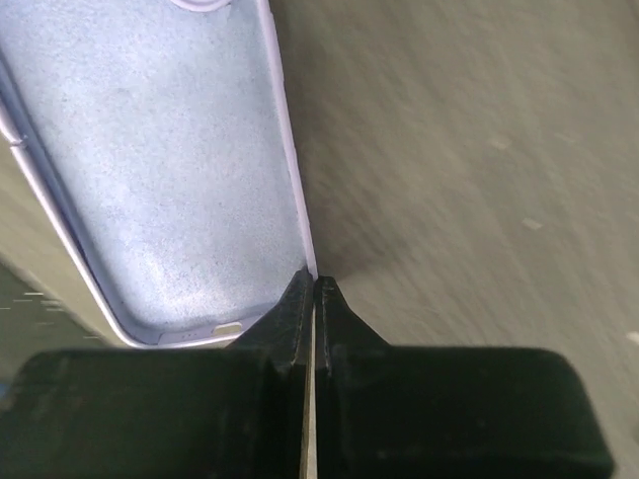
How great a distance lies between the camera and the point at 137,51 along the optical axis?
0.373ft

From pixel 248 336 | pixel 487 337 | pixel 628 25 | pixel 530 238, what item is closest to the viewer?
pixel 248 336

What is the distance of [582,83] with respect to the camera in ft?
0.388

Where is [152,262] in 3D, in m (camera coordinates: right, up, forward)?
(-0.062, -0.009, 0.148)

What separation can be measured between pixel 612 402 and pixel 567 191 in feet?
0.394

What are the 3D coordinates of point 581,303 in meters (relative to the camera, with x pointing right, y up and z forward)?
(0.106, -0.026, 0.158)

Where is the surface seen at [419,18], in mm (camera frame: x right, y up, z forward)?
(28, 62, 110)

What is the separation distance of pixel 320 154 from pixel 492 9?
0.064 m

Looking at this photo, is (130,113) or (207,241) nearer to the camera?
(130,113)

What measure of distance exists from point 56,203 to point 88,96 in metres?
0.039

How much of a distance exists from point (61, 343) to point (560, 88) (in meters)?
0.214

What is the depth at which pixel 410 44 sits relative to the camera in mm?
114

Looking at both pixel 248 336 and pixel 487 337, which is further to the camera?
pixel 487 337

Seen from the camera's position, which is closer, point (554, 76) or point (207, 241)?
point (554, 76)

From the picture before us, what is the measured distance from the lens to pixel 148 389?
32 mm

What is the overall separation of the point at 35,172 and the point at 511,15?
0.154 meters

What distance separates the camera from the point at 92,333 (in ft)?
0.555

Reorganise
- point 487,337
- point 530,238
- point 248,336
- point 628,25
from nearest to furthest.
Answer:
point 248,336
point 628,25
point 530,238
point 487,337

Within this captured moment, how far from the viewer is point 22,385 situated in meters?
0.032

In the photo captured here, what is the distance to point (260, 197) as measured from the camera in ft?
0.449

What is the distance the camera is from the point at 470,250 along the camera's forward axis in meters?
0.147

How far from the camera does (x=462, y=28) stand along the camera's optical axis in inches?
4.39

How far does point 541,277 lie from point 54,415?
6.37 inches
